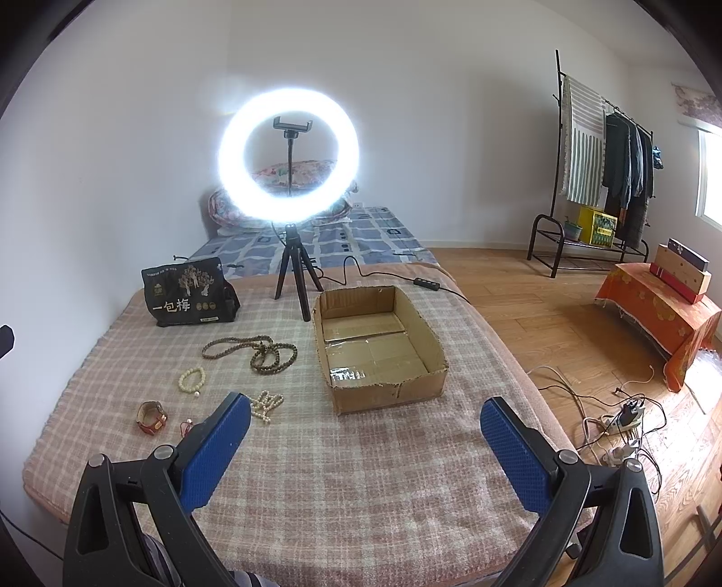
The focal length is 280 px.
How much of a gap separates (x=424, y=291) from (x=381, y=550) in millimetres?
578

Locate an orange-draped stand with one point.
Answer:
(663, 312)

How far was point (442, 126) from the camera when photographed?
4.958ft

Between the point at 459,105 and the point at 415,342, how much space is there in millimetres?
1836

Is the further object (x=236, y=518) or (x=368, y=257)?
(x=368, y=257)

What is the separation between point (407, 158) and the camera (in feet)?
5.367

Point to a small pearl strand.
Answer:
[266,403]

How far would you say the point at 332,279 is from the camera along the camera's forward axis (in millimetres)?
737

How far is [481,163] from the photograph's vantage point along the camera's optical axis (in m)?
1.663

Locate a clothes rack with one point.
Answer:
[604,149]

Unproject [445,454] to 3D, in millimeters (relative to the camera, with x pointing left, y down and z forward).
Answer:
(-105, 179, 311)

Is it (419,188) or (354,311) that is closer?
(354,311)

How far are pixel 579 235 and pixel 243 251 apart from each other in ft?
7.122

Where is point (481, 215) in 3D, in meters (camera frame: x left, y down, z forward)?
(-0.902, -0.748, 1.883)

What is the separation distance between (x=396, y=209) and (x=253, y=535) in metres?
1.913

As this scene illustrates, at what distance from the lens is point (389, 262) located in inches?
34.96

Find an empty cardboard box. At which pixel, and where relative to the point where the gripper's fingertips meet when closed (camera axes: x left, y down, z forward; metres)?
(377,346), offset (-0.024, 0.021, 0.368)

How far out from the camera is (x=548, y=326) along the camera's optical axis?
1107 mm

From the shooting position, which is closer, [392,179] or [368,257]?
[368,257]

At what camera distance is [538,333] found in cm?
106.5

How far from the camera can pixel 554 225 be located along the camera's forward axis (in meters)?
1.715
